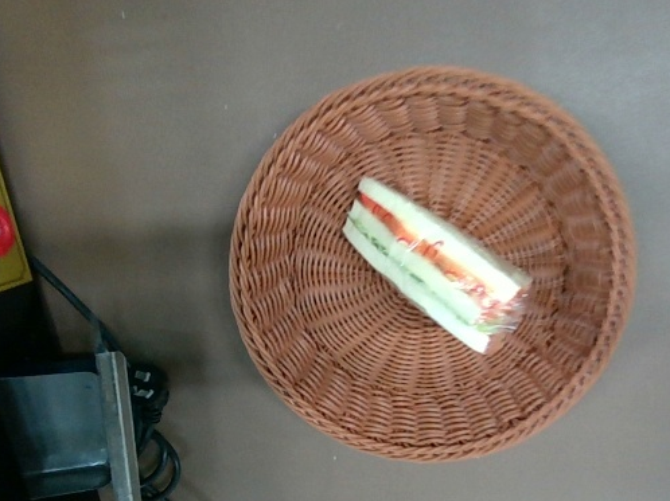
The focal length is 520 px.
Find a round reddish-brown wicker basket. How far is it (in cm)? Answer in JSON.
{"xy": [475, 145], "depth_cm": 38.7}
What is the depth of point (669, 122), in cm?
38.9
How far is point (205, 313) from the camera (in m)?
0.455
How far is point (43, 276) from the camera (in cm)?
44.5
